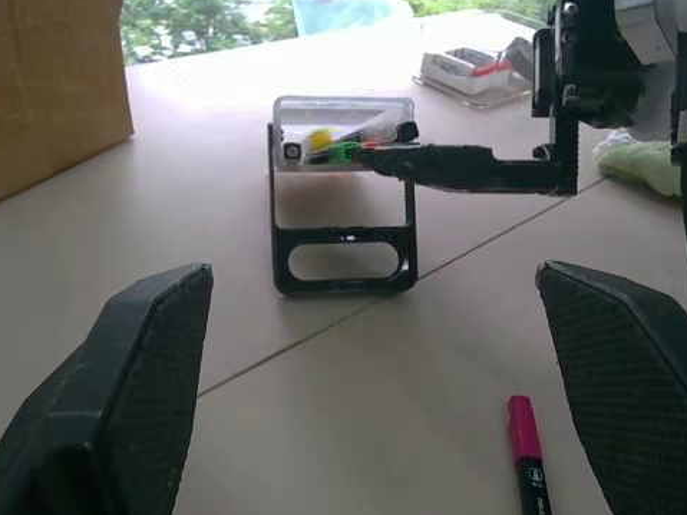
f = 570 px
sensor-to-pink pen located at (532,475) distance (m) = 0.224
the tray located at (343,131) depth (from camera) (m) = 0.314
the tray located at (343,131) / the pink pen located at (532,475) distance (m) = 0.197
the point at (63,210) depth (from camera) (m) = 0.356
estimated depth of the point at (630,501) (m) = 0.073
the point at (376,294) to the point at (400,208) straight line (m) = 0.090
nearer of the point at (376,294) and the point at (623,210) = point at (376,294)
